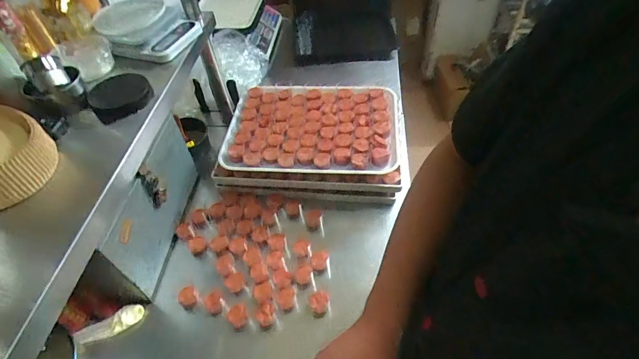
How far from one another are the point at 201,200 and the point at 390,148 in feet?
1.514

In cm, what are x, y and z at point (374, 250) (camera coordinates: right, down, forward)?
(12.3, 15.7, 80.9)

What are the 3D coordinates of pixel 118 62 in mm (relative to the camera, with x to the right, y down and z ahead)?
(-425, -248, 772)

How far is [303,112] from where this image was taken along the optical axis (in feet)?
3.057

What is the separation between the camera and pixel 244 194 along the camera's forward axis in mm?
913

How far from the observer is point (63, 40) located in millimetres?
755

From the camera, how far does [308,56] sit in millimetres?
1462

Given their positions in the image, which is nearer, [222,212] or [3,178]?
[3,178]

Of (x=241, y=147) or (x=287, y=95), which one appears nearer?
(x=241, y=147)

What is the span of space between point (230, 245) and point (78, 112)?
15.27 inches

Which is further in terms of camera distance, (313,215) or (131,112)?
(313,215)

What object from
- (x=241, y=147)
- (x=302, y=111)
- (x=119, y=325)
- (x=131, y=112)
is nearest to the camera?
(x=131, y=112)

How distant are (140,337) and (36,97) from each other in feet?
1.599

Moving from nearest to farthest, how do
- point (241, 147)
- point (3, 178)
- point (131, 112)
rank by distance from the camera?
point (3, 178)
point (131, 112)
point (241, 147)

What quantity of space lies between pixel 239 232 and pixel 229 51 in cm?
62.4

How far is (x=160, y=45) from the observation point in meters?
0.814

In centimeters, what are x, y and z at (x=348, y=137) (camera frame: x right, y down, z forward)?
(6.8, -10.0, 85.8)

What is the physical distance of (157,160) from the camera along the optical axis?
31.72 inches

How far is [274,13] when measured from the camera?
1.454 m

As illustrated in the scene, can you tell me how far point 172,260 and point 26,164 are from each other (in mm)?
368

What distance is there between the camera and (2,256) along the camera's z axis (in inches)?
18.97

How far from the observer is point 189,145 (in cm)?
99.9

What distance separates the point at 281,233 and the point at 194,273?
0.214m
